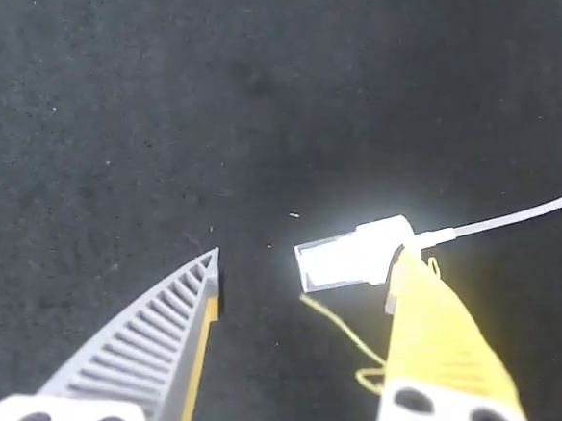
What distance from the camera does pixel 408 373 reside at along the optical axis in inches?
3.36

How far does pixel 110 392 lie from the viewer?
79mm

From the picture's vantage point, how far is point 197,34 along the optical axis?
5.85 inches

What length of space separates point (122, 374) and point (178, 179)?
8.0cm

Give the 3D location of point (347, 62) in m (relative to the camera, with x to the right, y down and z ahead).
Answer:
(0.023, -0.052, 0.153)

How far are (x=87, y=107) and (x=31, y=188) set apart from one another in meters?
0.03

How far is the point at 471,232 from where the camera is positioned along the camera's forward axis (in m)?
0.16

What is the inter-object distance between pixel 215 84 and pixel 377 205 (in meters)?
0.07

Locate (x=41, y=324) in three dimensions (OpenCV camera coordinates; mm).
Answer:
(-83, 39, 151)

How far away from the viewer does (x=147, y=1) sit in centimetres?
14.7

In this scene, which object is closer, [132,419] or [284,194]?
[132,419]

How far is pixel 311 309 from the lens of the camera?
157mm

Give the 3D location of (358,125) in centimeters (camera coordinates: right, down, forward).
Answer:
(2.7, -3.0, 15.5)

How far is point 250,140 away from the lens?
15.2 centimetres

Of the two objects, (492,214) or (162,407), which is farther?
(492,214)

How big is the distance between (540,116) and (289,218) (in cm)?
9.8

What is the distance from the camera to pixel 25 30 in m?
0.14

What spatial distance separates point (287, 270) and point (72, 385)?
8.7cm

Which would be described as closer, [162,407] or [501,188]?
[162,407]

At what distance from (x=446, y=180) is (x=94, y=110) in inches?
4.95

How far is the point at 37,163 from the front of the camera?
0.15m
